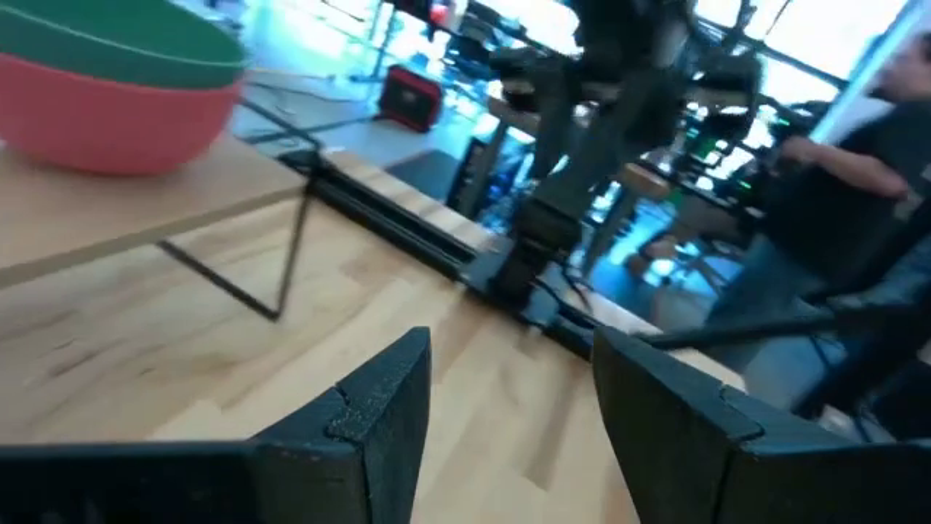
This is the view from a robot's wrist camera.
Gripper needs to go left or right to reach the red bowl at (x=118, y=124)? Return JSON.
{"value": "left"}

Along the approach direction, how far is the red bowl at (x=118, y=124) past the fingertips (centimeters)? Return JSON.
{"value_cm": 15.8}

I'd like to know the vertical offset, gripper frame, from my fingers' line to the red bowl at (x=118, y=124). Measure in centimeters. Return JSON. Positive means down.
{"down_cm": -4.3}

